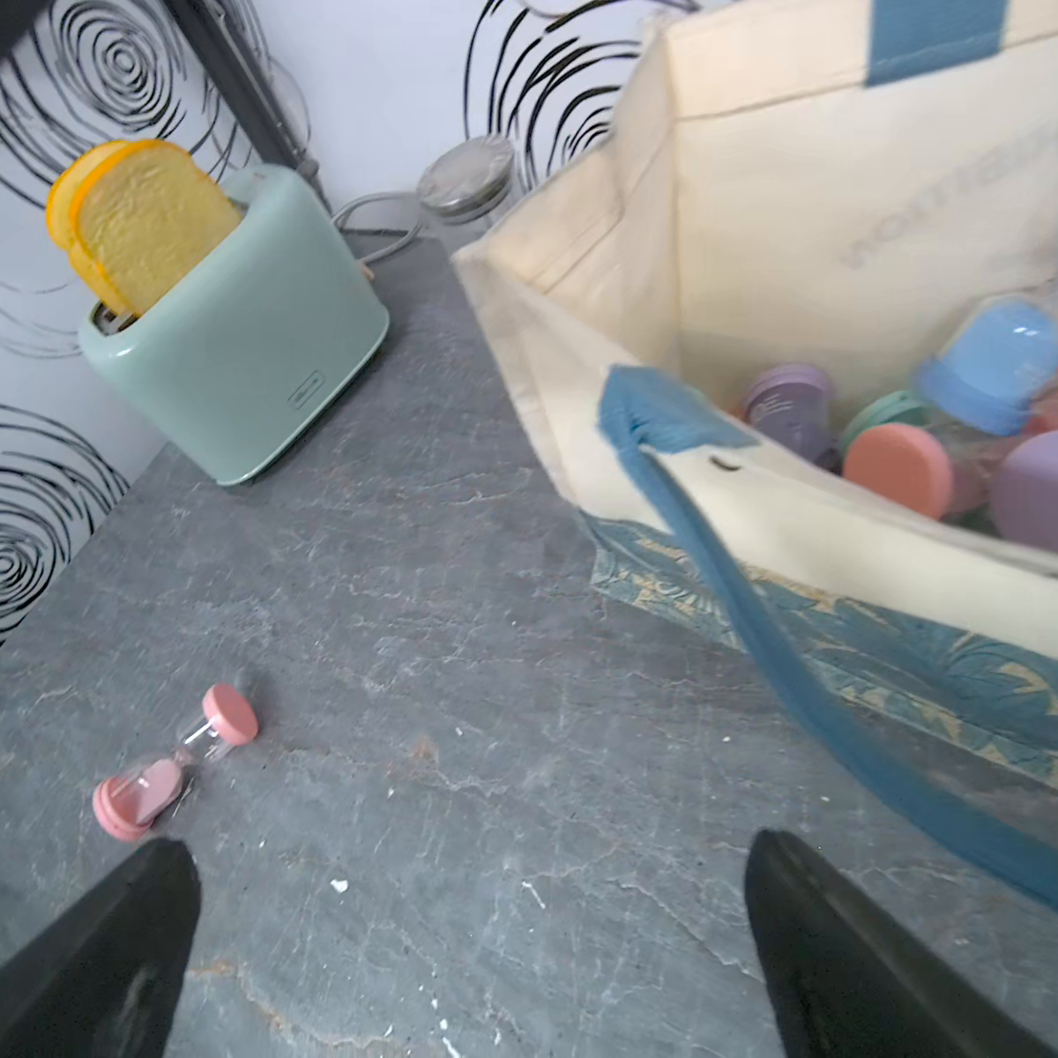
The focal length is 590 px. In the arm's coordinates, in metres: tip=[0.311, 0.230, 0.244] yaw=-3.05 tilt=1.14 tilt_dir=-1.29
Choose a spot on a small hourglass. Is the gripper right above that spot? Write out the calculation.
Small hourglass: pixel (130, 799)
Going straight down, the gripper lands at: (663, 952)
Gap right in the image ≈ -0.326 m
Gap up in the image ≈ 0.079 m
Image right, in the arm's axes = (cos(yaw), sin(yaw)) = (cos(-3.05), sin(-3.05)) = (-0.996, -0.091)
Image up, in the arm's axes = (-sin(yaw), cos(yaw)) = (0.091, -0.996)
Move = gap right * image right + gap up * image up = -0.326 * (-0.996, -0.091) + 0.079 * (0.091, -0.996) = (0.332, -0.049) m
Goal = tip + move = (0.311, 0.230) + (0.332, -0.049) = (0.643, 0.181) m
Distance to move = sqrt(0.332^2 + (-0.049)^2) = 0.336 m
Lined up (within 0.02 m)? 0.336 >= 0.02, so no
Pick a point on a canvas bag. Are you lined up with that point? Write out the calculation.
Canvas bag: pixel (795, 211)
Going straight down, the gripper lands at: (663, 952)
Gap right in the image ≈ 0.115 m
Gap up in the image ≈ 0.229 m
Image right, in the arm's axes = (cos(yaw), sin(yaw)) = (cos(-3.05), sin(-3.05)) = (-0.996, -0.091)
Image up, in the arm's axes = (-sin(yaw), cos(yaw)) = (0.091, -0.996)
Move = gap right * image right + gap up * image up = 0.115 * (-0.996, -0.091) + 0.229 * (0.091, -0.996) = (-0.094, -0.239) m
Goal = tip + move = (0.311, 0.230) + (-0.094, -0.239) = (0.217, -0.009) m
Distance to move = sqrt((-0.094)^2 + (-0.239)^2) = 0.257 m
Lined up (within 0.02 m)? 0.257 >= 0.02, so no
